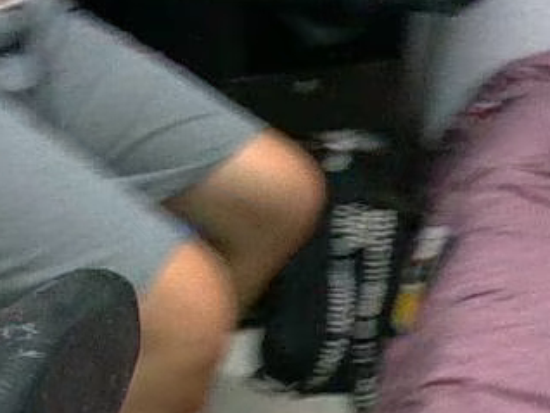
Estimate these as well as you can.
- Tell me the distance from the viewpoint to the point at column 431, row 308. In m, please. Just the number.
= 0.779
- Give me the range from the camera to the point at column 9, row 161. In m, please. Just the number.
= 0.619
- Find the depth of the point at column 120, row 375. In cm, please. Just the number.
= 9.7
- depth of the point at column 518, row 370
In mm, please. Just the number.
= 634
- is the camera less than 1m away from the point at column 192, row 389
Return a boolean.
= True
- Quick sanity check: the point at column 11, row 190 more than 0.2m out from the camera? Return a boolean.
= True
